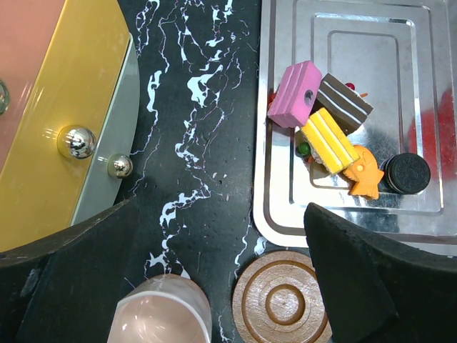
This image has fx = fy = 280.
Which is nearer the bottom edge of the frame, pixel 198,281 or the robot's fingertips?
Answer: pixel 198,281
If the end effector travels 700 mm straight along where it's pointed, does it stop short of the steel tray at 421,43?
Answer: no
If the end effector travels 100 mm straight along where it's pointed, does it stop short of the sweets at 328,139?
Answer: yes
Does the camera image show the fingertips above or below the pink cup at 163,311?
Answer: above
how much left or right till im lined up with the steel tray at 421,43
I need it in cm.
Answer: right 24.7 cm
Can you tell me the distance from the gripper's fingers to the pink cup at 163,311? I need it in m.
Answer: 0.190 m
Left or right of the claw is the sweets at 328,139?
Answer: right
